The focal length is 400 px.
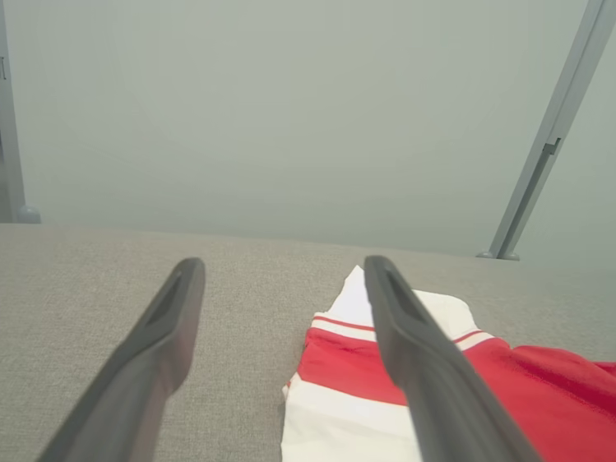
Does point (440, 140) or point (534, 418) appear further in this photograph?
point (440, 140)

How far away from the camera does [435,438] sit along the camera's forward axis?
6.5cm

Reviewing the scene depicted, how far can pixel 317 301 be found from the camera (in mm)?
376

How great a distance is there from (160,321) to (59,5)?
0.728 meters

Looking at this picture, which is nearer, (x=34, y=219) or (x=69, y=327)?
(x=69, y=327)

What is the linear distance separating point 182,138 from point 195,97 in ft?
0.246

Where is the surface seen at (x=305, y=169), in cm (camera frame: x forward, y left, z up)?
(76.6, 0.5, 11.6)

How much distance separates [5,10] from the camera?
23.24 inches

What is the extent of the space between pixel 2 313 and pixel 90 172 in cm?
47.4

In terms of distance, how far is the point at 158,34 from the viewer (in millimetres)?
635

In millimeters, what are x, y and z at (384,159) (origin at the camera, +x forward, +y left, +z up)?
(780, -147, 137)

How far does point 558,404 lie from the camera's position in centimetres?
29.1

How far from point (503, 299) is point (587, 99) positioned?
1.941 ft

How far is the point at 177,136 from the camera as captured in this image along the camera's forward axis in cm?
70.5

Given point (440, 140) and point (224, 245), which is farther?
point (440, 140)

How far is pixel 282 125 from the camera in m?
0.726

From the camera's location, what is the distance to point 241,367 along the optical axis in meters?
0.285

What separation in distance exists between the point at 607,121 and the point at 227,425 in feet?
3.064

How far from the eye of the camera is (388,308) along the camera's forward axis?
3.39 inches

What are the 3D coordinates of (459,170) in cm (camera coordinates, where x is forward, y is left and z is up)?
(81.4, -30.1, 12.0)

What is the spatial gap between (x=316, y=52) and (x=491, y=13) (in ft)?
1.029

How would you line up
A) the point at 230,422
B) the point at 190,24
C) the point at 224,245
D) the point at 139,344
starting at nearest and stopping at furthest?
the point at 139,344, the point at 230,422, the point at 224,245, the point at 190,24

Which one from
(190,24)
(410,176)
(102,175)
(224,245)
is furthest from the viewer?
(410,176)
